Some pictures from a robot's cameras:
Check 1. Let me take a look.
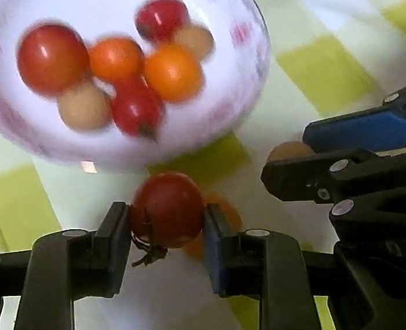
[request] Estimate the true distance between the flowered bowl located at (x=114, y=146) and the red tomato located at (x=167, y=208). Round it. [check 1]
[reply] Approx. 0.09 metres.
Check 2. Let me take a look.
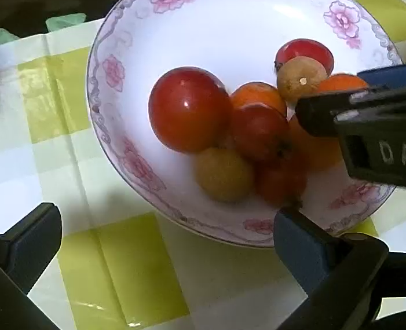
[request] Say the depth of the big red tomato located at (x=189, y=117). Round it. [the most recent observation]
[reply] Approx. 0.21 metres.
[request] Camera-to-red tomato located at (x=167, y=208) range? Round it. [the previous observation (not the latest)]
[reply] Approx. 0.15 metres.
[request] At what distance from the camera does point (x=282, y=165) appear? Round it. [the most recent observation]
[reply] Approx. 0.21 metres.
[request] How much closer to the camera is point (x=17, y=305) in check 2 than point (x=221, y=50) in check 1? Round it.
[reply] 0.20 metres.
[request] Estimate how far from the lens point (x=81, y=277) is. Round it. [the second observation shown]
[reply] Approx. 0.21 metres.
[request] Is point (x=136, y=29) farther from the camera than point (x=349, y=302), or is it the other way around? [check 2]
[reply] Point (x=136, y=29).
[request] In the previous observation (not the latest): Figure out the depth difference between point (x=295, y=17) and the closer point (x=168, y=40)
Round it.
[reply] Approx. 0.05 metres.
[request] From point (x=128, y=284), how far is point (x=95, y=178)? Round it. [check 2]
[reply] Approx. 0.06 metres.
